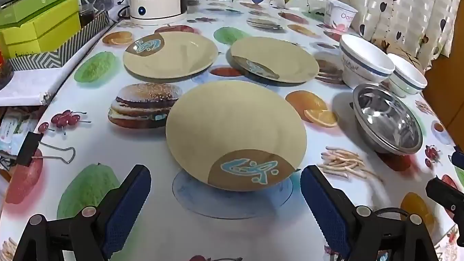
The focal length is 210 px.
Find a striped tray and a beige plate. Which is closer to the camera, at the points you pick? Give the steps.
Striped tray: pixel (47, 60), depth ≈ 28.3 cm
Beige plate: pixel (235, 135), depth ≈ 21.8 cm
Depths: 21.8 < 28.3
Closer to the camera: beige plate
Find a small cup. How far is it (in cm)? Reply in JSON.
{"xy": [339, 13], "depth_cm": 52.2}
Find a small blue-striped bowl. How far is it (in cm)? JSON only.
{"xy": [365, 63], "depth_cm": 25.4}
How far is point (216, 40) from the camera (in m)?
0.390
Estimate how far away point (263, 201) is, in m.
0.171
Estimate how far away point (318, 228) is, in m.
0.151
